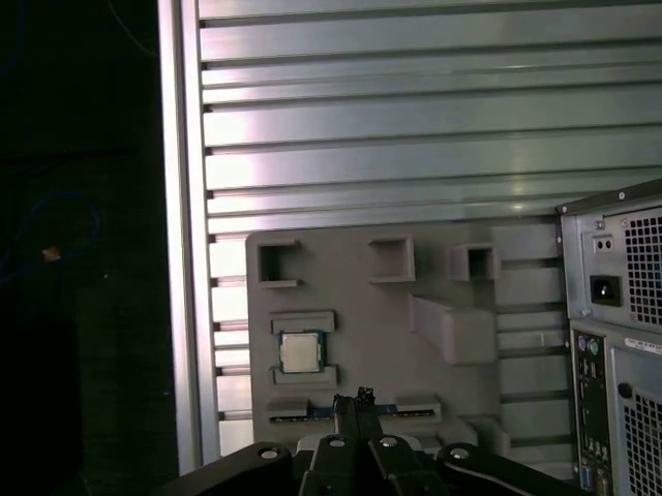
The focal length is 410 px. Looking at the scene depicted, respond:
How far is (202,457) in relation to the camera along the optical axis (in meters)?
0.37

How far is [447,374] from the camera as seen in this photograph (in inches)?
14.12

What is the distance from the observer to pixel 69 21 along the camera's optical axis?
124.1 centimetres

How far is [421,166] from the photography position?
1.218 feet

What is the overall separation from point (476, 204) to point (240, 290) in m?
0.23

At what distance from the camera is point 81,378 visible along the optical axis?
1.20 m

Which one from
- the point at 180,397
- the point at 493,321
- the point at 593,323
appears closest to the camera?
the point at 493,321

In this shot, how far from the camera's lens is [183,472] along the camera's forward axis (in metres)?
0.36

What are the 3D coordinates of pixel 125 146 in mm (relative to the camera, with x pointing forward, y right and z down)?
(1225, -621, -323)

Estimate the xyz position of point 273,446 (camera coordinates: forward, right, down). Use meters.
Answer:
(0.107, -0.015, 0.051)

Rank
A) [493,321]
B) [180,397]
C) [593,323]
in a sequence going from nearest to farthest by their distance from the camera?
[493,321]
[593,323]
[180,397]

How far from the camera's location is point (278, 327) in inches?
13.80

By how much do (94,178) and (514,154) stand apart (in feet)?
4.05

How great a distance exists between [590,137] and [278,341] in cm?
33.8

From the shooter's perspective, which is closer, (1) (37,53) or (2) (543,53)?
(2) (543,53)

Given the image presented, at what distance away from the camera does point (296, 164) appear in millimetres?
372

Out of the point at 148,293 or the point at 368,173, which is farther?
the point at 148,293

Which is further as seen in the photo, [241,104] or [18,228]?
[18,228]

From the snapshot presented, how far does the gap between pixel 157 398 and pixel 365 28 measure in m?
1.17

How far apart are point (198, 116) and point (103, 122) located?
1.06m

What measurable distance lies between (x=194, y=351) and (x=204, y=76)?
0.25 m

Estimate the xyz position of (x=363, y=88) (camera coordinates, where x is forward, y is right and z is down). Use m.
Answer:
(0.374, 0.029, -0.151)

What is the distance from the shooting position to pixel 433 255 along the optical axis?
0.36 m
